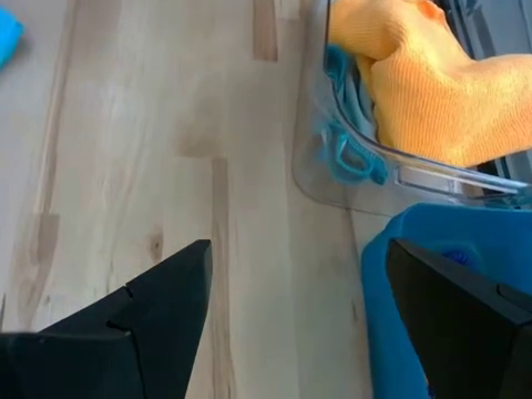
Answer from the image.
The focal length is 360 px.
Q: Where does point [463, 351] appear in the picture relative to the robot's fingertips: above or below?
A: Below.
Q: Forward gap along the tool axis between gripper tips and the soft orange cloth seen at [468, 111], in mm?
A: ~114mm.
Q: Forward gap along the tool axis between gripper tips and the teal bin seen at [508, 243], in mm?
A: ~140mm.
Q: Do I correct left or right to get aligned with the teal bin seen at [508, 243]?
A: Right.
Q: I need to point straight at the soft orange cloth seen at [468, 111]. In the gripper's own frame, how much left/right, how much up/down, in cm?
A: 10.1cm to the right / 2.9cm up.
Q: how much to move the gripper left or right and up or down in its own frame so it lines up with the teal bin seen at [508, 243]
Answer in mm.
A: 162mm to the right / 69mm down.
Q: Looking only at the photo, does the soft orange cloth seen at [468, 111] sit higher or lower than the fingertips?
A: Higher.
